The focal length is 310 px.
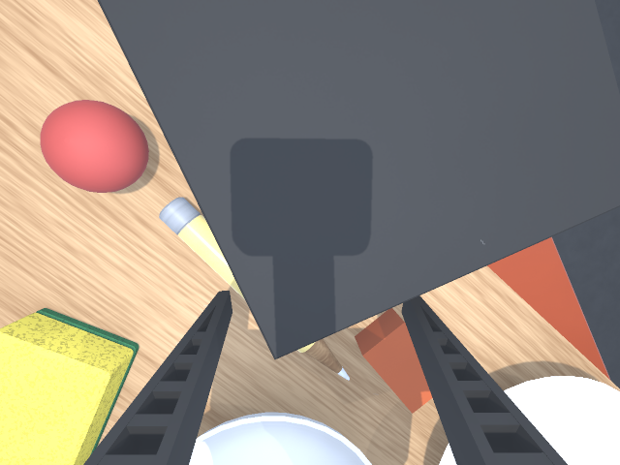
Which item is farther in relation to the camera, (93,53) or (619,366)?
(619,366)

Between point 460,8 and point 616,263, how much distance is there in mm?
1656

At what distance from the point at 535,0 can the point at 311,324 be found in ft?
0.361

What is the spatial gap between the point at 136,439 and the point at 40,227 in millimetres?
159

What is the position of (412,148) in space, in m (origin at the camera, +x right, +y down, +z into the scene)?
(0.029, -0.024, 0.088)

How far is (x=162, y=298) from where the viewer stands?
0.608 ft

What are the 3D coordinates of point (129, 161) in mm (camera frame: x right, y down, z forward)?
(-84, -33, 145)

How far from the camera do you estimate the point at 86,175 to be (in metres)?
0.138

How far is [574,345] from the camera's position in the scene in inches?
8.10

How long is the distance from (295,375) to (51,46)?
0.758ft

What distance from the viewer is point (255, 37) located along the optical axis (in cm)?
8.2

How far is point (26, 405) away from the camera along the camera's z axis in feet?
0.507

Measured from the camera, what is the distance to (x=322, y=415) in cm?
20.1

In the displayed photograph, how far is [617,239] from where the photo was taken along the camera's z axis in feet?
4.001

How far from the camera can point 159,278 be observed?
184 mm

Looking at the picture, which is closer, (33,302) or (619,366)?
(33,302)

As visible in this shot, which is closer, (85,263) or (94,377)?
(94,377)
